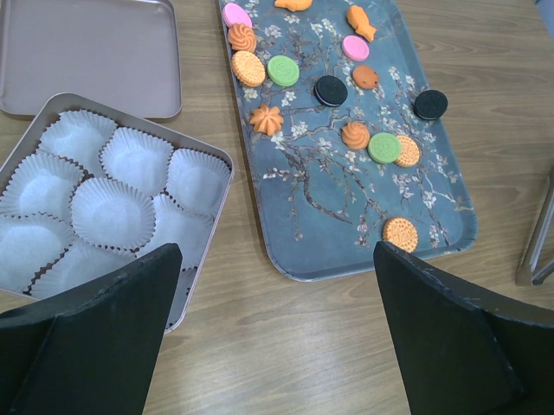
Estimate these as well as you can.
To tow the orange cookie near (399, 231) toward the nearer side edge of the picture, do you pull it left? no
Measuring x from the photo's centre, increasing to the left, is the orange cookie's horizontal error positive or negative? negative
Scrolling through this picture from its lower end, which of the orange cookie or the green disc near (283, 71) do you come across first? the orange cookie
